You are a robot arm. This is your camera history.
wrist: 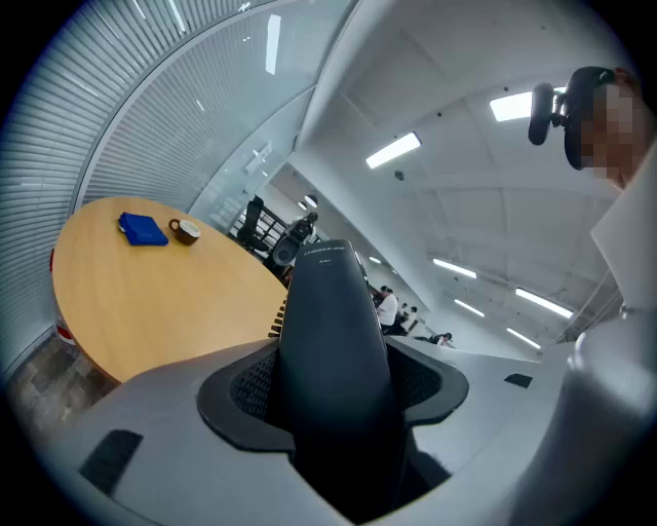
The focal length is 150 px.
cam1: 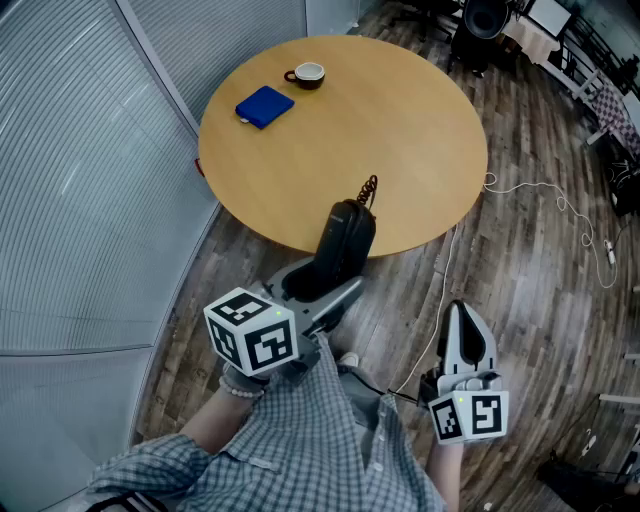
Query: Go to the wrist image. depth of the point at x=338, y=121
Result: Roughly 2.71m
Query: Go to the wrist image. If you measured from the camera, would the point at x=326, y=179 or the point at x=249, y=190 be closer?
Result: The point at x=249, y=190
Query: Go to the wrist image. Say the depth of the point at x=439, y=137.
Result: Roughly 1.79m
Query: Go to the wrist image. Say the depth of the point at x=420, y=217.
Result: Roughly 3.91m
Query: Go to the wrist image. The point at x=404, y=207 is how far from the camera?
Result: Roughly 4.00m
